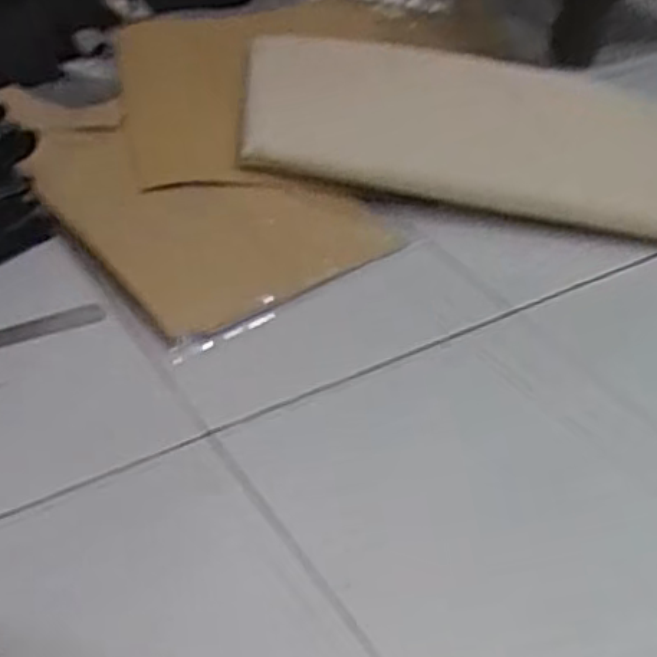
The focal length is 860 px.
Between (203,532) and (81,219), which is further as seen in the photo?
(81,219)

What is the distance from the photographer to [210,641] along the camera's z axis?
65.8 cm

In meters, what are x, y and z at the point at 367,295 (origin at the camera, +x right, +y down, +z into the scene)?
(0.044, -0.038, 1.004)

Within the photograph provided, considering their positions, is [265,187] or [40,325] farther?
[265,187]

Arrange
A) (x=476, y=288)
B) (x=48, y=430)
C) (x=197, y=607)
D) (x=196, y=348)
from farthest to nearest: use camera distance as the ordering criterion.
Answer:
(x=476, y=288) > (x=196, y=348) > (x=48, y=430) > (x=197, y=607)

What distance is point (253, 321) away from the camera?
93.5 centimetres

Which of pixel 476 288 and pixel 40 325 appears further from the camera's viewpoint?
pixel 476 288

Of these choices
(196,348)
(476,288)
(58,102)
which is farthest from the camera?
(58,102)

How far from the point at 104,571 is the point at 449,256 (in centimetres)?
57.1

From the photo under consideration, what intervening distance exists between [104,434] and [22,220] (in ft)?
0.96

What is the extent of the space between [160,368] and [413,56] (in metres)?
0.60

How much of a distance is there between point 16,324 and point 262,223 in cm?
31.7

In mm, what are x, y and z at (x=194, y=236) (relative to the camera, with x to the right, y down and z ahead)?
(-162, -111, 1036)

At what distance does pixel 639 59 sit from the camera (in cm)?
158.1

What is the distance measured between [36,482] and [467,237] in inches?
23.52

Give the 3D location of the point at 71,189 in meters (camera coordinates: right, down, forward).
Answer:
(-0.321, -0.174, 1.056)

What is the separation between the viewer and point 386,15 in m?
1.41

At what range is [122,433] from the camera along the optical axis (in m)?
0.80

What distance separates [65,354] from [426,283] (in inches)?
16.82

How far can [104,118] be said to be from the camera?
1.17 metres

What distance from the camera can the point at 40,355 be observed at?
0.86 m

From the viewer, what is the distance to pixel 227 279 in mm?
1039

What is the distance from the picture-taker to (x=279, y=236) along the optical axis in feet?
3.39
